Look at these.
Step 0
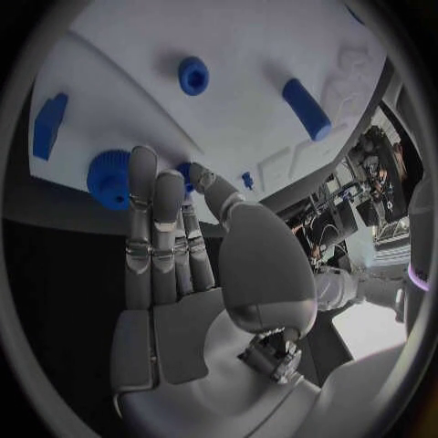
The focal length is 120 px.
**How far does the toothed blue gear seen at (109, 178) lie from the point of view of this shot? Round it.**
0.08 m

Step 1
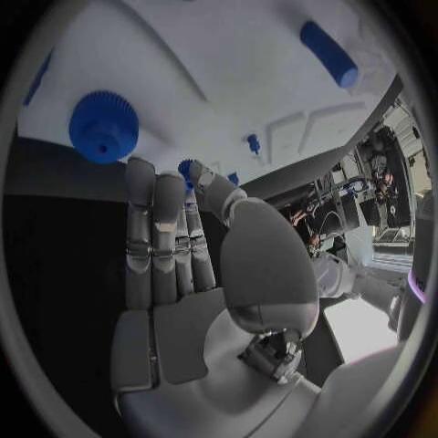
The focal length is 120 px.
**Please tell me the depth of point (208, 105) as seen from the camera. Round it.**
0.09 m

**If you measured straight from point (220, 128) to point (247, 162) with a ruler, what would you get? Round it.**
0.10 m

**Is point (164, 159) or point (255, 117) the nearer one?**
Point (255, 117)

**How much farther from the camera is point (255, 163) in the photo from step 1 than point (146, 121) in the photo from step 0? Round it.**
0.16 m

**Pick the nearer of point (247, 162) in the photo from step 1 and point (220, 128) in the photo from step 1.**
Point (220, 128) in the photo from step 1

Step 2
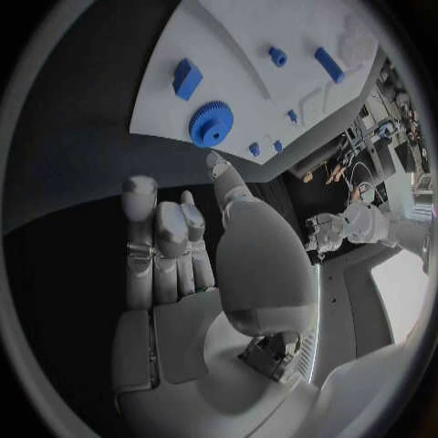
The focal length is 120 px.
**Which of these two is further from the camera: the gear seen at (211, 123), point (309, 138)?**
Point (309, 138)

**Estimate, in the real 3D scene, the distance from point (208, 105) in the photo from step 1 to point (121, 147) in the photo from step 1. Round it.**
0.08 m

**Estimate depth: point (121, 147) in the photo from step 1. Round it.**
0.08 m

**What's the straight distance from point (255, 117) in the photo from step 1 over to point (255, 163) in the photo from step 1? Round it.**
0.12 m

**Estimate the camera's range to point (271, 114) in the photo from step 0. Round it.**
0.09 m

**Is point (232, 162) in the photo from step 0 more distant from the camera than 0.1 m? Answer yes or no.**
Yes

